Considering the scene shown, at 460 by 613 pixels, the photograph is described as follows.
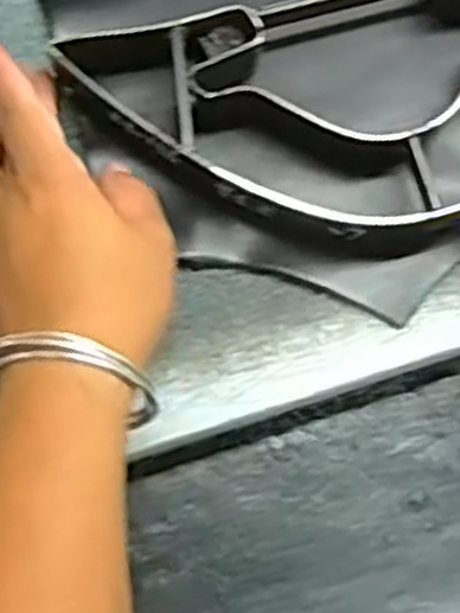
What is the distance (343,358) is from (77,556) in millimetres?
144

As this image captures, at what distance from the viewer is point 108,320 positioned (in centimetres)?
34.0

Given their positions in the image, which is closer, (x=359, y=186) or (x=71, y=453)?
(x=71, y=453)

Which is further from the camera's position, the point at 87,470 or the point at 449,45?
the point at 449,45

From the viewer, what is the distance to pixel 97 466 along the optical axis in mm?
329

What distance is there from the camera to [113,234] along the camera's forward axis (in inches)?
13.69

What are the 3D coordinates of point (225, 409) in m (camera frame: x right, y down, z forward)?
(-0.002, 0.041, 0.399)

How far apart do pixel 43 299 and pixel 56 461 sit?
0.187 ft

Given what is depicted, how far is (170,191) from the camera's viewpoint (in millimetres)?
420

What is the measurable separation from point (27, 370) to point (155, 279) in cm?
5.7

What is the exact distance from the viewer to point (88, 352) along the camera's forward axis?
1.093 feet

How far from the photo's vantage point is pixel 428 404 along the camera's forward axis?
43.5 cm

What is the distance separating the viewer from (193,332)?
404 mm

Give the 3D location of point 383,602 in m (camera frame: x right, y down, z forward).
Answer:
(0.064, 0.119, 0.415)

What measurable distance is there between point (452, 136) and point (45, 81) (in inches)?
7.47

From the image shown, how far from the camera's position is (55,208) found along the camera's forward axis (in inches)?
13.77

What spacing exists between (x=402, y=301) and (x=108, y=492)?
0.497 ft

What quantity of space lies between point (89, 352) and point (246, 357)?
90 mm

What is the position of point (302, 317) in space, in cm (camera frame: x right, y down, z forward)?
(3.1, 0.3, 40.6)

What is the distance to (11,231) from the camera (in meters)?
0.353
